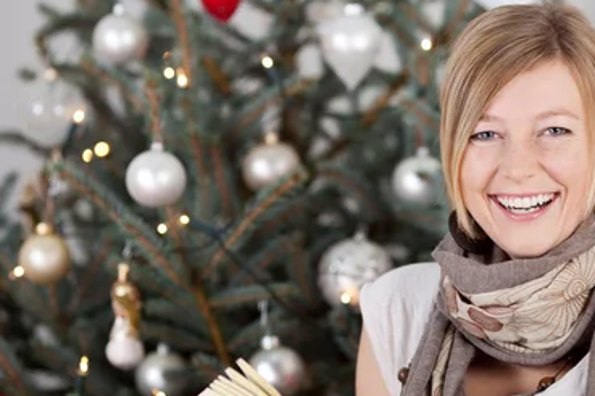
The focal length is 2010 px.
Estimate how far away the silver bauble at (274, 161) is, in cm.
274.5
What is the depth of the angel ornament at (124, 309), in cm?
265.5
